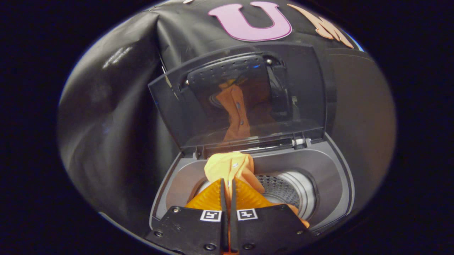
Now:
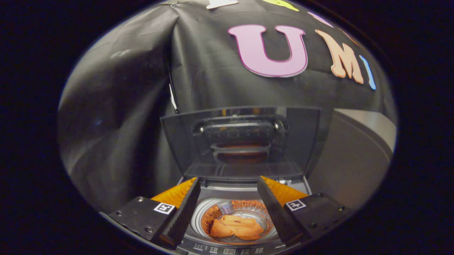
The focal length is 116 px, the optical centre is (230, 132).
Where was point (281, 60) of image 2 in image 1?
[266, 27]
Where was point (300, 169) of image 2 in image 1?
[319, 124]
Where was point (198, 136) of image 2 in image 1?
[185, 90]
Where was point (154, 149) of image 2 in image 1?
[150, 128]
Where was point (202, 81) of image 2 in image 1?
[192, 57]
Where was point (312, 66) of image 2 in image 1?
[297, 29]
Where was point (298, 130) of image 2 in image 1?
[298, 68]
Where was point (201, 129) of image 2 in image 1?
[187, 81]
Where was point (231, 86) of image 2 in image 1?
hidden
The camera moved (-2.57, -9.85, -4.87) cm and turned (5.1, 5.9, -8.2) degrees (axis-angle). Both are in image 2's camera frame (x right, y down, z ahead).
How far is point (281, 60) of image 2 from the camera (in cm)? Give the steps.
Same point in image 1: (266, 27)
Lens distortion: too large to triangulate
Depth ≈ 32.8 cm
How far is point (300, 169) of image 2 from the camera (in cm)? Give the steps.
Same point in image 1: (319, 124)
Lens distortion: too large to triangulate
Depth ≈ 27.2 cm
